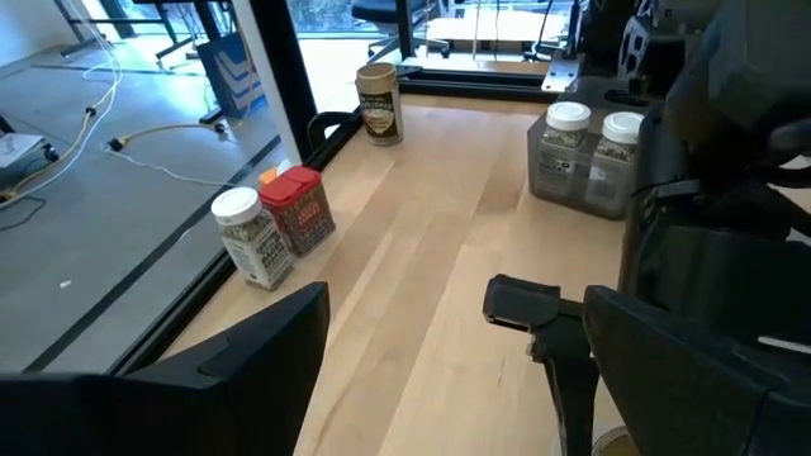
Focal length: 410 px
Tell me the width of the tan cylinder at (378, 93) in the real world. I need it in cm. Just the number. 5.8
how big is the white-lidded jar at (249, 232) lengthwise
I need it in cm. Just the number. 11.3
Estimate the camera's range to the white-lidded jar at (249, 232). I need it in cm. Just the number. 39.5
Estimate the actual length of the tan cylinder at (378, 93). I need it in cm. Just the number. 11.9
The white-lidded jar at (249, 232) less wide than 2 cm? no
